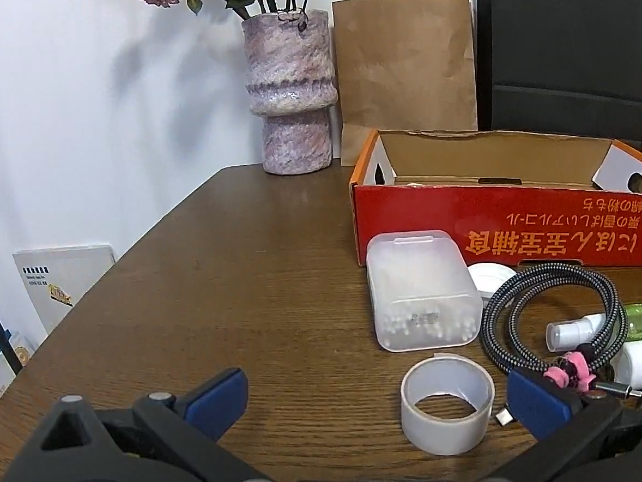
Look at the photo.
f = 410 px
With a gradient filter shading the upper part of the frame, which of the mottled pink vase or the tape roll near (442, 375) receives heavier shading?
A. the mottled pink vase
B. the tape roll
A.
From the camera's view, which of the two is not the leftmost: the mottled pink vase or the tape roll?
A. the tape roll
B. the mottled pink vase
A.
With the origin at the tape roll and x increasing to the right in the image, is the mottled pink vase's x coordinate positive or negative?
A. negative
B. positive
A.
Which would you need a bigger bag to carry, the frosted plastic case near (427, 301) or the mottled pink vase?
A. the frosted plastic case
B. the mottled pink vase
B.
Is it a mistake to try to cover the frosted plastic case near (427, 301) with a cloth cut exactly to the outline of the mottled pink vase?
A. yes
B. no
B.
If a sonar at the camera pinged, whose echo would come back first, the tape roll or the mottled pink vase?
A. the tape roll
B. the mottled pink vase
A.
